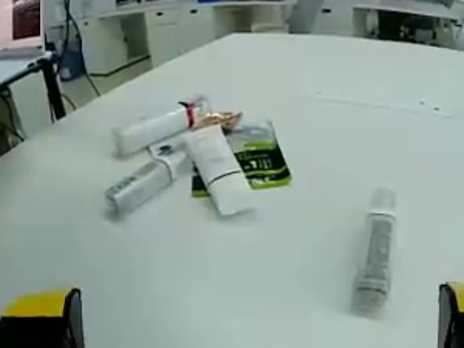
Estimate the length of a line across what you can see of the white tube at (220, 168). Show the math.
Real size ≈ 4.4 cm
Edges: (203, 178), (237, 160)
Apparent size = √((237 - 203)² + (178 - 160)²) = 38 px
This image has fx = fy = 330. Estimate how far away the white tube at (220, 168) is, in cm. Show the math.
Depth = focal length · real size / apparent size = 330 · 4.4 / 38 = 38.2 cm
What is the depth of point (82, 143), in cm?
51.0
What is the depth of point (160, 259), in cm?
28.7
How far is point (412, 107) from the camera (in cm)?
54.7
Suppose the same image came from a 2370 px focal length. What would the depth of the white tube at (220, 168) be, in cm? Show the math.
Depth = focal length · real size / apparent size = 2370 · 4.4 / 38 = 274.4 cm
